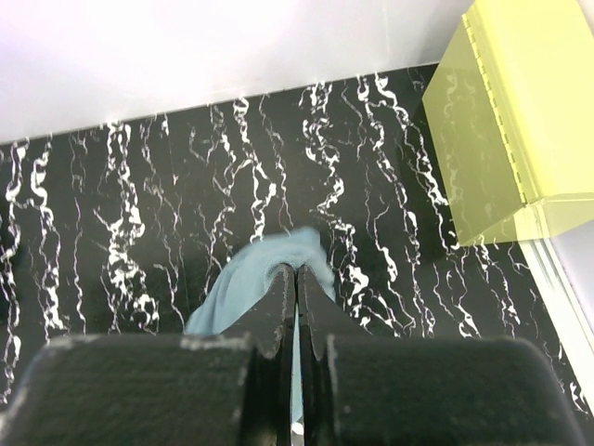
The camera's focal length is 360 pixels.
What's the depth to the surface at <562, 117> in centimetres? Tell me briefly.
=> Estimated at 39.5 cm.
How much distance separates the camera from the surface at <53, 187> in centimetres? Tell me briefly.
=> It's about 58.1 cm away.
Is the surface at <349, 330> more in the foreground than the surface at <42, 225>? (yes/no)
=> Yes
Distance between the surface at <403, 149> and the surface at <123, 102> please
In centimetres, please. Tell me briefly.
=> Roughly 46.4 cm in a straight line.
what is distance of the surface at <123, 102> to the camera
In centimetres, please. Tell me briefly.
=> I'd estimate 58.3 cm.
